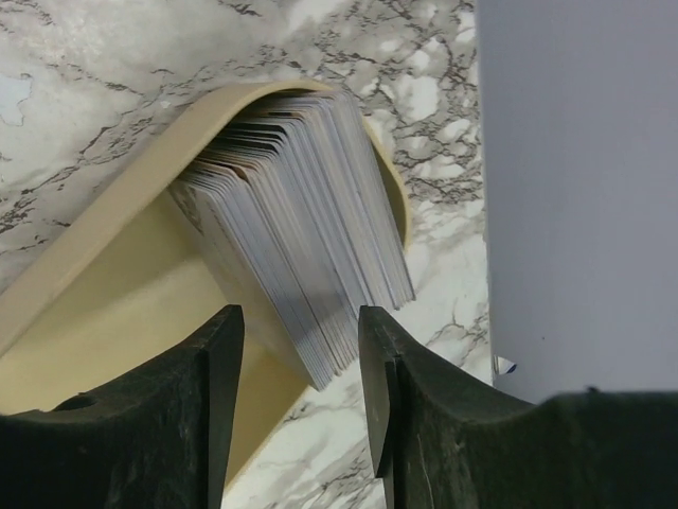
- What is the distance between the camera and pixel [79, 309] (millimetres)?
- 163 mm
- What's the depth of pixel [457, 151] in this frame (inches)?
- 10.3 in
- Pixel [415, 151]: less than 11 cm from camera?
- no
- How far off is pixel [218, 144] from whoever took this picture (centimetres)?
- 14.9 cm
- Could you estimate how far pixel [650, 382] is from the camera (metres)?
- 0.320 m
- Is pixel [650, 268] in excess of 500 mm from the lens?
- no
